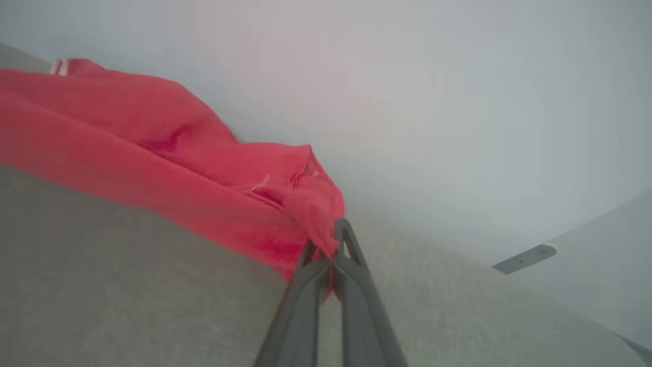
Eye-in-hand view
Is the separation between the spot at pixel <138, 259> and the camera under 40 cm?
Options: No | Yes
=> Yes
